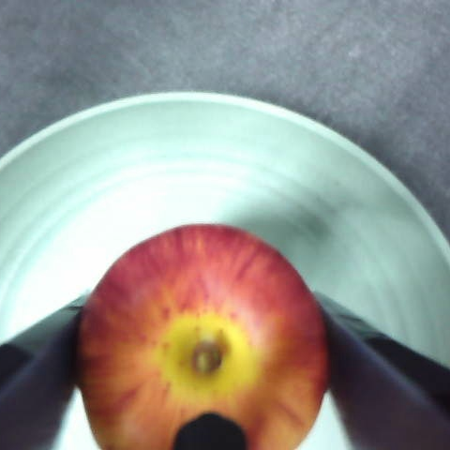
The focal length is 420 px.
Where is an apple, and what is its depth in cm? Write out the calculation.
Position in the image: (201, 322)
Endpoints: (78, 337), (325, 337)
Span in pixels = 325 - 78 = 247 px
True span: about 6.2 cm
Depth = focal length * true span / span in pixels = 420 * 6.2 / 247 = 10.5 cm
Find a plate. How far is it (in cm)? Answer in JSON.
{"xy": [130, 169], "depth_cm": 16.2}
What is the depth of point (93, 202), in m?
0.17
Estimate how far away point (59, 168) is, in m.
0.16
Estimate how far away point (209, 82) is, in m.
0.17
